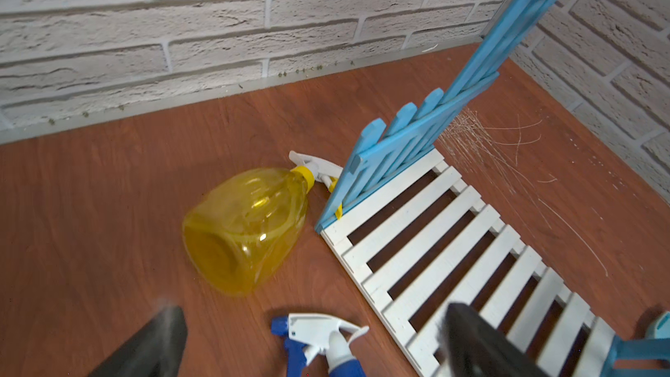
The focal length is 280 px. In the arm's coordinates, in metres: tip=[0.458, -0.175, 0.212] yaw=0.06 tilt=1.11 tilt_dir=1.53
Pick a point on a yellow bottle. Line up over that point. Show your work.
Yellow bottle: at (242, 229)
Spot straight below the gripper: (277, 352)
Gap right in the image ≈ -0.040 m
Gap up in the image ≈ 0.074 m
Image right, in the arm's axes = (cos(yaw), sin(yaw)) = (cos(0.06), sin(0.06)) = (0.998, 0.060)
Image up, in the arm's axes = (-sin(yaw), cos(yaw)) = (-0.060, 0.998)
Move = gap right × image right + gap up × image up = -0.040 × (0.998, 0.060) + 0.074 × (-0.060, 0.998) = (-0.044, 0.071) m
Target = tip + move = (0.458, -0.175) + (-0.044, 0.071) = (0.414, -0.104) m
Distance to move = √((-0.044)² + 0.071²) = 0.084 m
Already lined up (within 0.02 m)? 0.084 ≥ 0.02, so no
